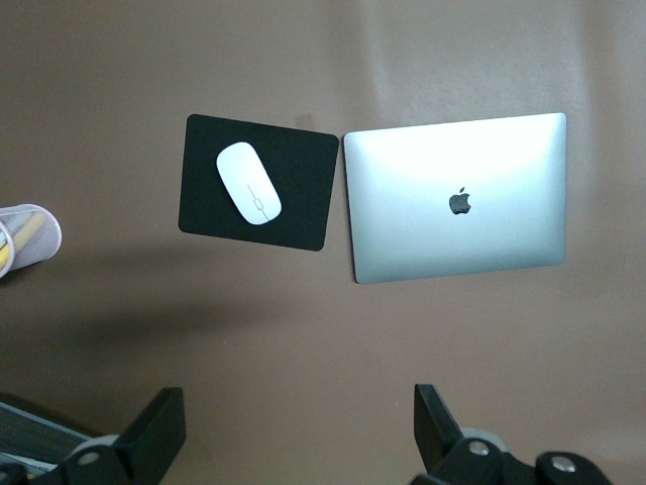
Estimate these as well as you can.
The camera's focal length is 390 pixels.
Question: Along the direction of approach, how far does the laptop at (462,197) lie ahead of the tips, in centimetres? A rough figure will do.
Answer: 39 cm.

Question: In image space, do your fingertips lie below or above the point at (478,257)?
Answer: Below.

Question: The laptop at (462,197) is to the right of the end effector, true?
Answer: Yes.

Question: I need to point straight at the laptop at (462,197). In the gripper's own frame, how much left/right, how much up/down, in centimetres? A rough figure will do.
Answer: Right: 20 cm; up: 10 cm.

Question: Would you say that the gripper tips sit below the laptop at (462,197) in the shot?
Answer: Yes.

